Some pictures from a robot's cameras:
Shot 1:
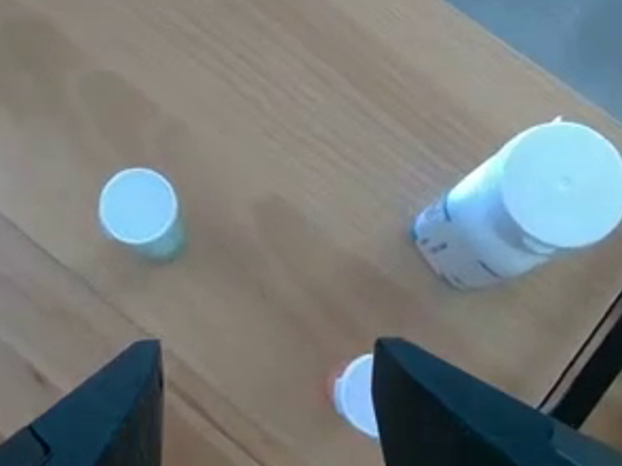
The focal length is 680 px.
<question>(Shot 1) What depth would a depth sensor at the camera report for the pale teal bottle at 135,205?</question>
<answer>23.0 cm</answer>
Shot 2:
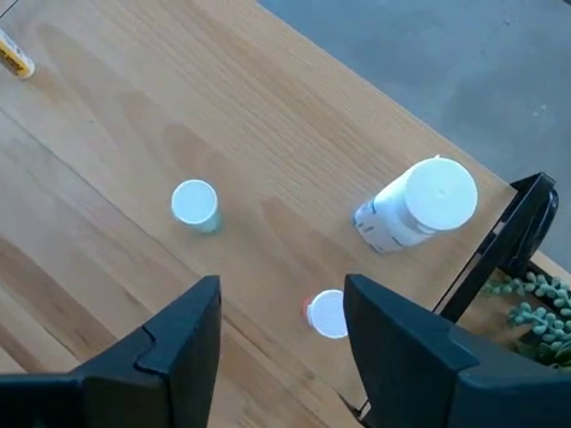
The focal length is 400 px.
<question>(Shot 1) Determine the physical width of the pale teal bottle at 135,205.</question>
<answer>2.8 cm</answer>
